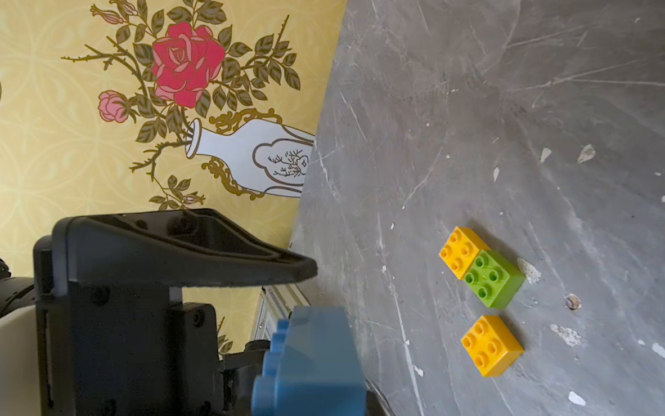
Is it the case that point (198, 204) lies farther from the camera than point (579, 38)? Yes or no?
Yes.
Is it the case that point (455, 278) lies farther from the camera than point (86, 124)? Yes or no?
No.
Is it the case that point (578, 212) lies farther from the camera than point (390, 50)? Yes or no?
No.
